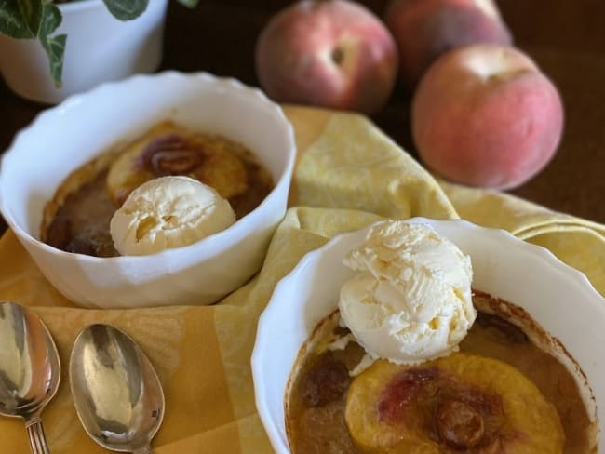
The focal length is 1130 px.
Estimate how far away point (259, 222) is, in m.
0.451
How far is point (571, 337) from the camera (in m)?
0.420
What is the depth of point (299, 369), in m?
0.429
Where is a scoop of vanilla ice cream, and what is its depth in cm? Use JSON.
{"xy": [408, 293], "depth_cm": 41.1}
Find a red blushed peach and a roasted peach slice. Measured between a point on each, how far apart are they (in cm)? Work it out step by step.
Red blushed peach: pixel (486, 117), depth ≈ 50.9 cm
Roasted peach slice: pixel (176, 161), depth ≈ 50.2 cm
Difference in the image plane ≈ 14.1 cm
Depth difference = 50.9 - 50.2 = 0.7 cm
Distance = √(difference in the image plane² + depth difference²) = √(14.1² + 0.7²) = 14.1 cm
